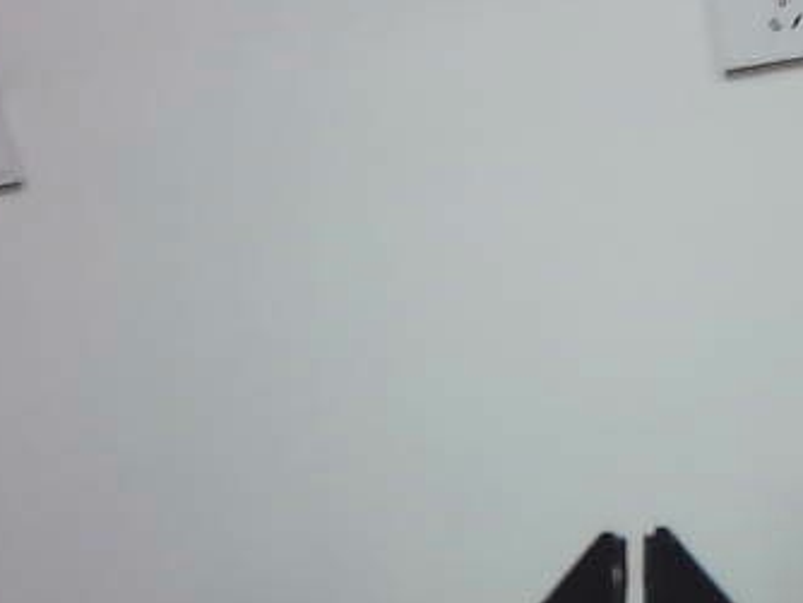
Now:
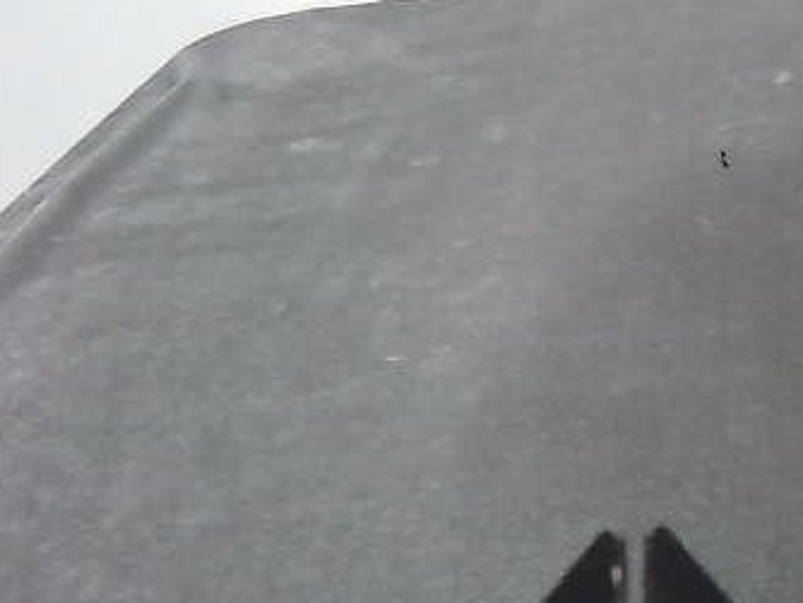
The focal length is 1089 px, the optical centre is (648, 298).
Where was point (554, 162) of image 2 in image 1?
out of view
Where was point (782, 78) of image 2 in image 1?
out of view
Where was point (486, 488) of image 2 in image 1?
out of view
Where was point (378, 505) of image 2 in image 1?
out of view
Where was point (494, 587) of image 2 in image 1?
out of view
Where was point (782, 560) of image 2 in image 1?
out of view
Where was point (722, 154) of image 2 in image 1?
out of view
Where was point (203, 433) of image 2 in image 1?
out of view
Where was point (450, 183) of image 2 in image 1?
out of view
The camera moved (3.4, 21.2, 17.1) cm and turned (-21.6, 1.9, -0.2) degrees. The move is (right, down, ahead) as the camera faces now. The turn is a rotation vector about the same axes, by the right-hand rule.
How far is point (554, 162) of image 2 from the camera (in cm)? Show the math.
In image 1: out of view, so can't triangulate
Depth by eye ≈ 50.5 cm
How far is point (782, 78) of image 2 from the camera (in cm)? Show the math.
In image 1: out of view, so can't triangulate
Depth by eye ≈ 54.9 cm
